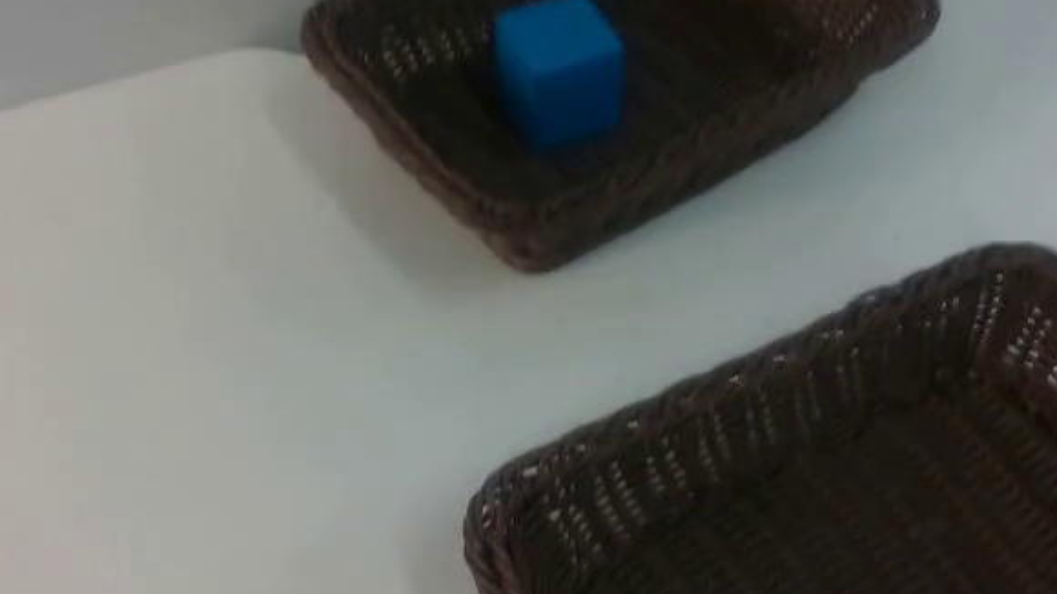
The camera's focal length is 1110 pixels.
How wide is the blue cube at pixel (558, 48) from the gripper's point of view? In centimeters, please. Tell me briefly. Answer: roughly 6.5 cm
